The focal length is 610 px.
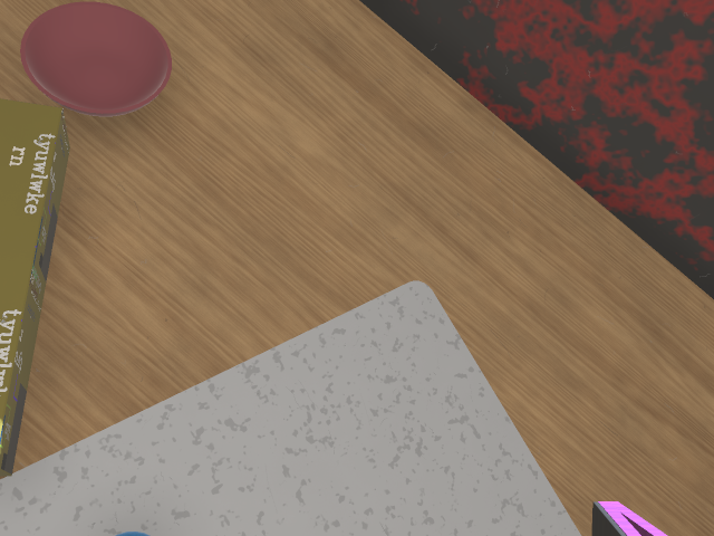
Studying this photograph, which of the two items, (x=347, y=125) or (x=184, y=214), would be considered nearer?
(x=184, y=214)

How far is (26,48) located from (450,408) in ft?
1.326

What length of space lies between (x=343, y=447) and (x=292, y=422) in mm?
39

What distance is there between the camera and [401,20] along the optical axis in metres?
0.618

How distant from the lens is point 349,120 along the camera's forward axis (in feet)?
1.763

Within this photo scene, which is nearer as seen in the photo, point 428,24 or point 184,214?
point 184,214

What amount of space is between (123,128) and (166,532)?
0.290 meters

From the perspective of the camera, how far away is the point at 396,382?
1.482 ft

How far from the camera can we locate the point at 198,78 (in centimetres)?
50.5

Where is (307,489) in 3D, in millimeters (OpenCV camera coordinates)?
(-33, 146, 402)

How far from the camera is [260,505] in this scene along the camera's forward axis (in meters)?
0.390

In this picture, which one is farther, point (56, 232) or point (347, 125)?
point (347, 125)

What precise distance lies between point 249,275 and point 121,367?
0.109m

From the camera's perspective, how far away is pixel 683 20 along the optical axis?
463 millimetres

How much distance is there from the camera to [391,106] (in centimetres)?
55.8

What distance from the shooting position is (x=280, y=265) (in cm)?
46.1

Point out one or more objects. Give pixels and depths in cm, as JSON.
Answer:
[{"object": "bowl", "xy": [96, 58], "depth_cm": 47.9}]

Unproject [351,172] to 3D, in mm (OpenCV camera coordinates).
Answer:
(-4, -81, 516)
